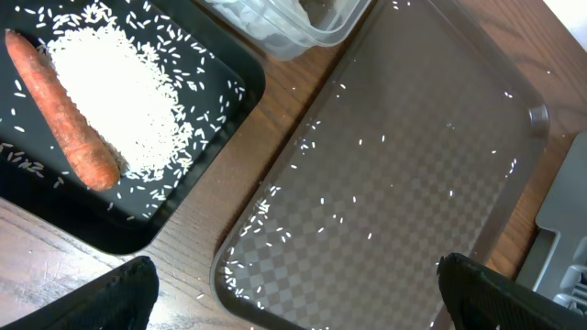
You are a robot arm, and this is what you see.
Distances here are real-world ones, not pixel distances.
The distance from the point at <509, 126> to the point at <101, 107> is 464 millimetres.
Looking through the camera, the point at <373, 48> is about 318 millimetres away.
The estimated distance from the point at <452, 176> to the point at <168, 248> is 327 millimetres.
Measured from the camera, the closer of the point at <452, 176> and the point at <143, 172> is the point at <143, 172>.
The distance from the camera to the point at <101, 107> is 239 millimetres.
Along the camera's viewing axis, the point at <277, 136> is 293 millimetres out.
